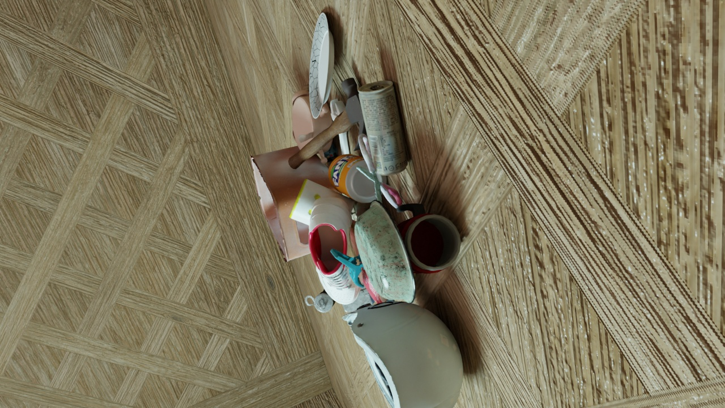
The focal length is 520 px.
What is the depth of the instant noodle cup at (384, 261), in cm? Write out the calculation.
Opposite edges: (374, 209), (392, 300)
Physical size ≈ 18.1 cm
Size in the image = √((392 - 374)² + (300 - 209)²) = 93 px
Distance from the camera = focal length × physical size / size in the image = 520 × 18.1 / 93 = 101.2 cm
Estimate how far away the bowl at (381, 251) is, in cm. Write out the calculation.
Opposite edges: (374, 200), (408, 302)
Physical size ≈ 15.5 cm
Size in the image = √((408 - 374)² + (302 - 200)²) = 108 px
Distance from the camera = focal length × physical size / size in the image = 520 × 15.5 / 108 = 74.6 cm
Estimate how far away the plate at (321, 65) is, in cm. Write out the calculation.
Opposite edges: (324, 13), (316, 119)
Physical size ≈ 19.8 cm
Size in the image = √((324 - 316)² + (119 - 13)²) = 106 px
Distance from the camera = focal length × physical size / size in the image = 520 × 19.8 / 106 = 97.1 cm
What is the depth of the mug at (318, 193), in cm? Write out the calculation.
Opposite edges: (302, 184), (345, 203)
Physical size ≈ 9.2 cm
Size in the image = √((345 - 302)² + (203 - 184)²) = 47 px
Distance from the camera = focal length × physical size / size in the image = 520 × 9.2 / 47 = 101.8 cm
